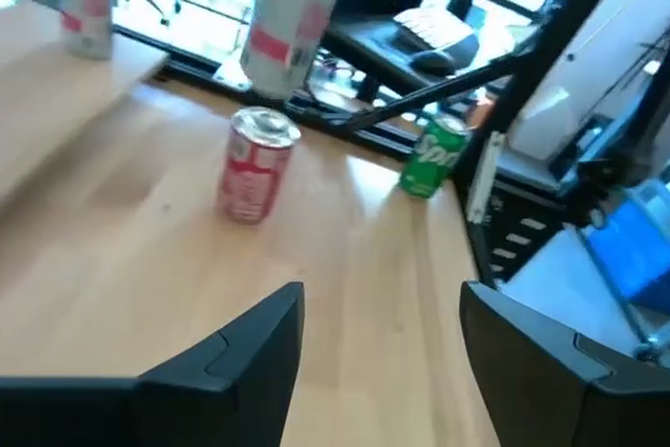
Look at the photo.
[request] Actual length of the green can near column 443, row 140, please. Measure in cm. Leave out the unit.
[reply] 12.7
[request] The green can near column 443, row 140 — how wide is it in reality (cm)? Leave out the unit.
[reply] 6.0
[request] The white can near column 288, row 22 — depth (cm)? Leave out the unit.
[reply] 30.4
